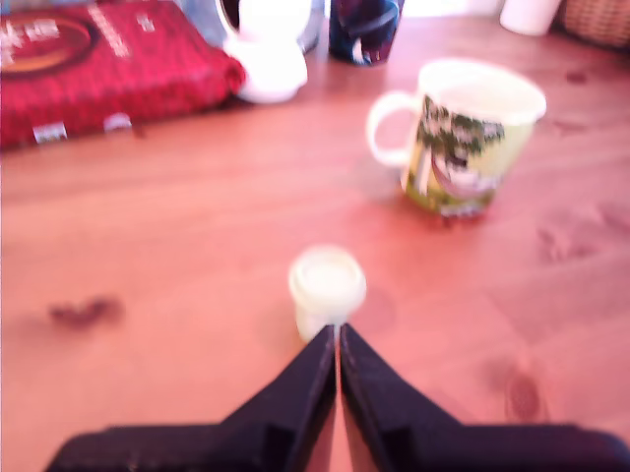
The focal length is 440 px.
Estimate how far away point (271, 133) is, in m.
0.370
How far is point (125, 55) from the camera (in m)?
0.341
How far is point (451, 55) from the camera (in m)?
0.538
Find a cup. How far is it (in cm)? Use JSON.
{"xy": [460, 162], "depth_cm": 28.2}
